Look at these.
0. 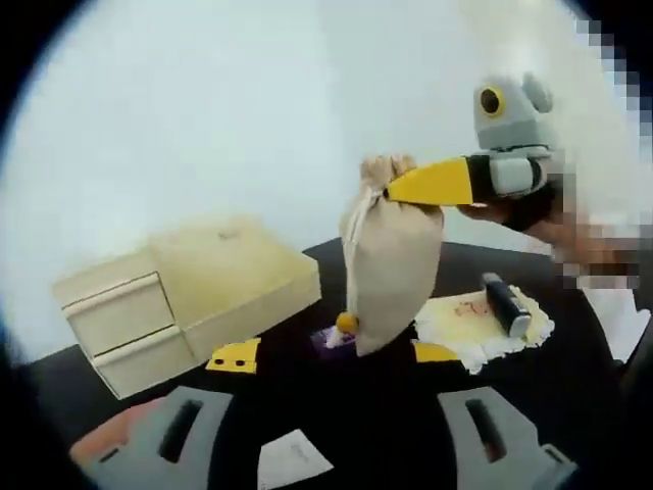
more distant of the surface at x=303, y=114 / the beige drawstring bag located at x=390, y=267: The surface at x=303, y=114.
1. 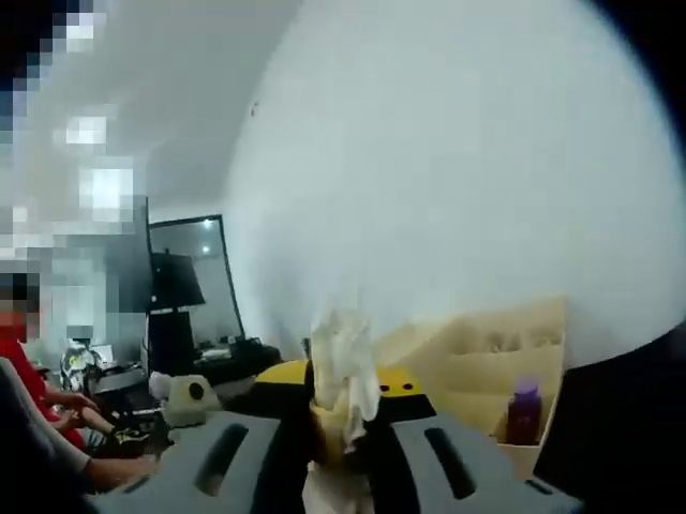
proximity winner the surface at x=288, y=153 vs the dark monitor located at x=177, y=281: The surface at x=288, y=153.
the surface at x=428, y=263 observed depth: 0.45 meters.
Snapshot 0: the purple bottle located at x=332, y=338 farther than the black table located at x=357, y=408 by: 0.06 meters.
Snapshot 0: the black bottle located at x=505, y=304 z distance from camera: 0.18 meters.
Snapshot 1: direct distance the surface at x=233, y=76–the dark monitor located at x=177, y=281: 1.32 meters.
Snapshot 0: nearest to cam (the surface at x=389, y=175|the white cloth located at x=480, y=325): The surface at x=389, y=175.
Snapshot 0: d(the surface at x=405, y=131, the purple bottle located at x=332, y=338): 0.57 meters.
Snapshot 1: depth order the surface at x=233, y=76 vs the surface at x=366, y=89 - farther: The surface at x=233, y=76.
